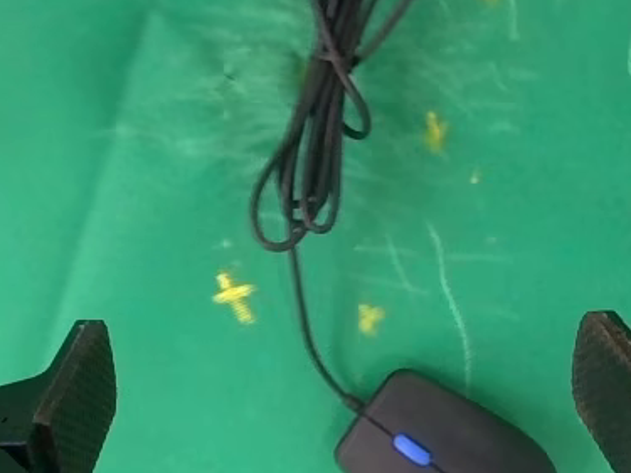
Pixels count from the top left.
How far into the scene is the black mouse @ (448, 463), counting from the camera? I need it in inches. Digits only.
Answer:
11.6
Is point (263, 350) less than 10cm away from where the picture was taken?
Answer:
No
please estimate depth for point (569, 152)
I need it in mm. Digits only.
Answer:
308
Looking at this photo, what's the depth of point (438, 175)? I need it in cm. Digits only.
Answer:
29.2
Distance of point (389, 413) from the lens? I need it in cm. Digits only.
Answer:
29.2
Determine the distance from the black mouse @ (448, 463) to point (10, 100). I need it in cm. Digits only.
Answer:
21.3
